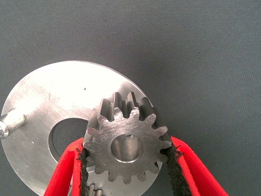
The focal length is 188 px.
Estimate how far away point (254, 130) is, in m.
0.138
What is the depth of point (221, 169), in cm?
15.0
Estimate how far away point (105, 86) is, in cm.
13.2
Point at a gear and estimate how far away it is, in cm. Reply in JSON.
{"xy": [127, 146], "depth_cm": 9.0}
